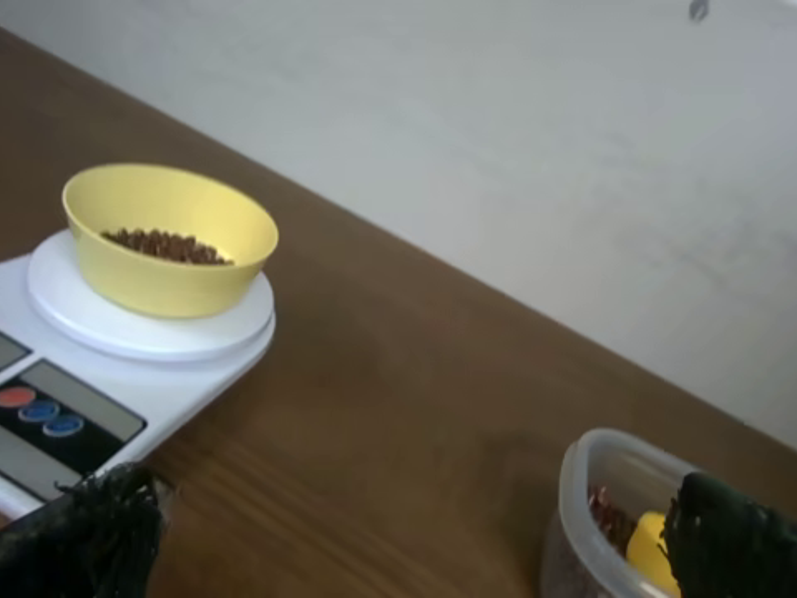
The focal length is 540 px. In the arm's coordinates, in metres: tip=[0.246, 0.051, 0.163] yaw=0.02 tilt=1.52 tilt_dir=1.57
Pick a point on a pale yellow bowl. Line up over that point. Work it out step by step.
Pale yellow bowl: at (120, 196)
Going straight down, the gripper lands: below the image
Error right in the image: about -0.172 m
Error up in the image: about 0.270 m
Image right, in the arm's axes = (cos(yaw), sin(yaw)) = (cos(0.02), sin(0.02)) = (1.000, 0.020)
Image up, in the arm's axes = (-sin(yaw), cos(yaw)) = (-0.020, 1.000)
Move = error right * image right + error up * image up = -0.172 * (1.000, 0.020) + 0.270 * (-0.020, 1.000) = (-0.177, 0.267) m
Target = tip + move = (0.246, 0.051) + (-0.177, 0.267) = (0.069, 0.318) m
Distance to move = sqrt((-0.177)^2 + 0.267^2) = 0.320 m
Lined up to begin with (within 0.02 m)? 0.320 >= 0.02, so no
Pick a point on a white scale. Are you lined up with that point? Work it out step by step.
White scale: at (50, 381)
Going straight down, the gripper lands: below the image
Error right in the image: about -0.140 m
Error up in the image: about 0.148 m
Image right, in the arm's axes = (cos(yaw), sin(yaw)) = (cos(0.02), sin(0.02)) = (1.000, 0.020)
Image up, in the arm's axes = (-sin(yaw), cos(yaw)) = (-0.020, 1.000)
Move = error right * image right + error up * image up = -0.140 * (1.000, 0.020) + 0.148 * (-0.020, 1.000) = (-0.143, 0.145) m
Target = tip + move = (0.246, 0.051) + (-0.143, 0.145) = (0.103, 0.196) m
Distance to move = sqrt((-0.143)^2 + 0.145^2) = 0.204 m
Lined up (within 0.02 m)? 0.204 >= 0.02, so no
